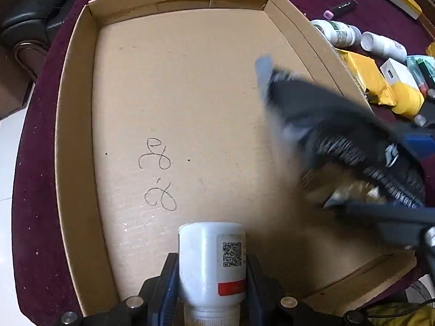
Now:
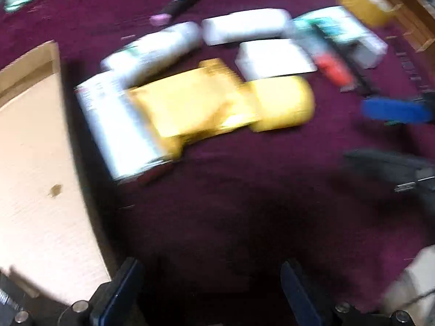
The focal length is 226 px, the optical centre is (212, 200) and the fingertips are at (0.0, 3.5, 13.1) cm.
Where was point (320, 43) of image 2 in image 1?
[424, 77]
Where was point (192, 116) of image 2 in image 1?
[373, 84]
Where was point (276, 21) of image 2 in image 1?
[402, 52]
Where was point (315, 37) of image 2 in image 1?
[421, 72]
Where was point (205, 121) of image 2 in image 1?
[378, 91]
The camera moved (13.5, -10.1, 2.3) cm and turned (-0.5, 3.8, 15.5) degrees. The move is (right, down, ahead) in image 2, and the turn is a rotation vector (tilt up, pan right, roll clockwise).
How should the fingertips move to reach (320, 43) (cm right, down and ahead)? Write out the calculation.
Match in image 1: (424, 77)
Lens distortion: too large to triangulate
Depth ≈ 18.3 cm
Right of the camera ≈ 11.9 cm
Down from the camera ≈ -17.5 cm
From the fingertips = (right, down, depth) − fingertips = (11.9, -17.5, 18.3) − (0.0, 3.5, 13.1) = (11.9, -21.0, 5.2) cm
Between the fingers? no
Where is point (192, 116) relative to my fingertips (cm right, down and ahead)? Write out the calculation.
Match in image 1: (373, 84)
Lens distortion: too large to triangulate
Depth ≈ 15.5 cm
Right of the camera ≈ -1.4 cm
Down from the camera ≈ -6.1 cm
From the fingertips = (right, down, depth) − fingertips = (-1.4, -6.1, 15.5) − (0.0, 3.5, 13.1) = (-1.4, -9.6, 2.4) cm
Between the fingers? no
